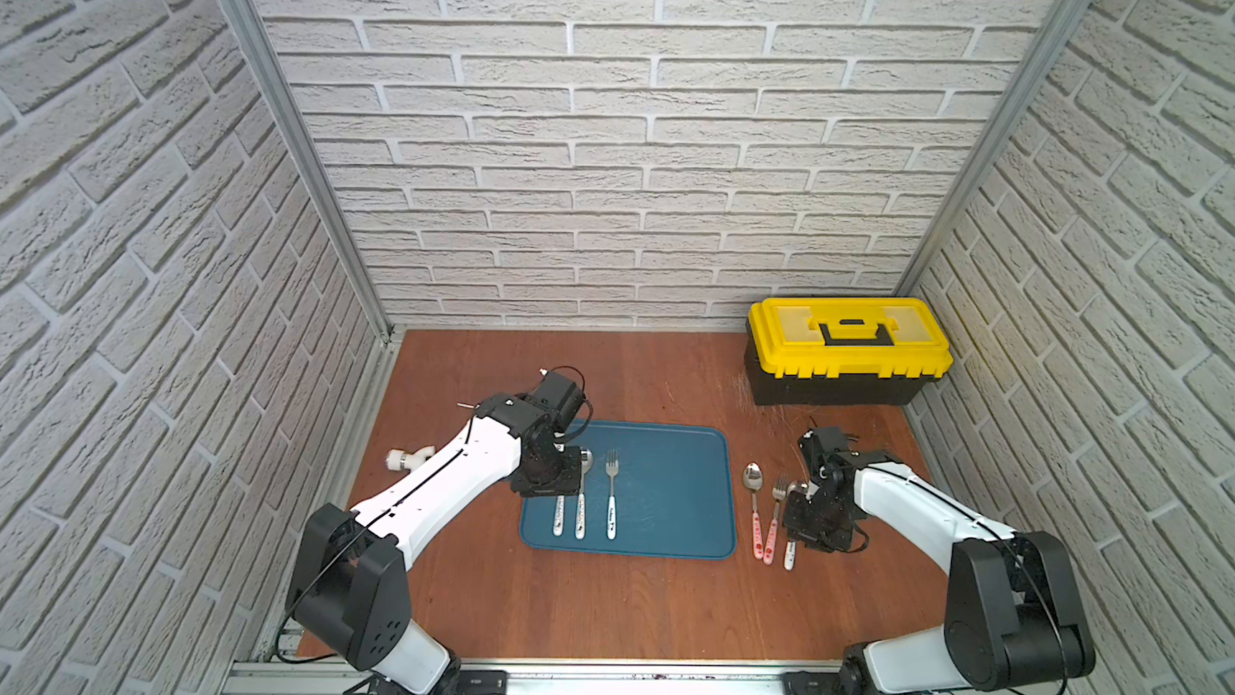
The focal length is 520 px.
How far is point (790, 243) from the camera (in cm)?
108.6
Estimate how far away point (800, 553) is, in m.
0.897
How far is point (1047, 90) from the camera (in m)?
0.804
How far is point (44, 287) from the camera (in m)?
0.497
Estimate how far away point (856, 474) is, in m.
0.641
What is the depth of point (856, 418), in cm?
107.7
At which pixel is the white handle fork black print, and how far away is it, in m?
(612, 465), 0.997 m
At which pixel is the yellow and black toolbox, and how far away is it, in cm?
(799, 352), 97.7 cm
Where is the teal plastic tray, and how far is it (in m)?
(674, 482), 0.978 m
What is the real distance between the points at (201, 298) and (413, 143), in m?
0.433
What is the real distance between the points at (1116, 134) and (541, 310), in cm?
100.0
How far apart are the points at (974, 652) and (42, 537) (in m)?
0.876
